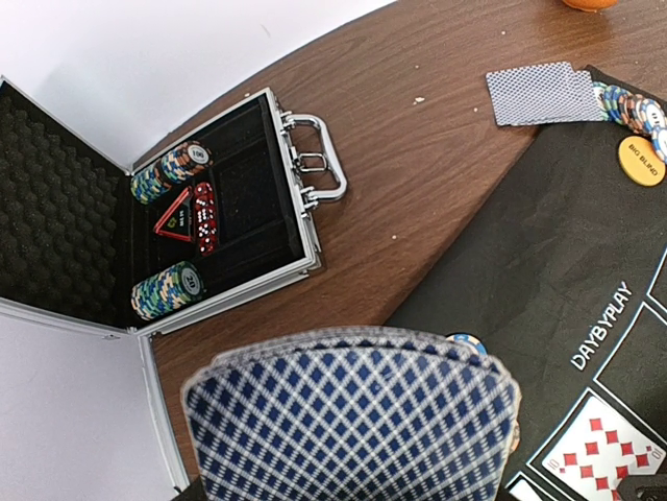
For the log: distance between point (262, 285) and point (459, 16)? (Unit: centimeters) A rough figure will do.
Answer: 37 centimeters.
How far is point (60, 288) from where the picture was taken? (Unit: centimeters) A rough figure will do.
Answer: 24 centimeters.
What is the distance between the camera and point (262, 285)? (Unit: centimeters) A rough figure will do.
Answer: 27 centimeters.
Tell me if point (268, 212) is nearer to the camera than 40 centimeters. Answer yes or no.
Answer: Yes.
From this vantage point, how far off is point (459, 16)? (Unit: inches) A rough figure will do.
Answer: 13 inches.
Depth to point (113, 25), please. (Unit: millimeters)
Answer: 271 millimeters.
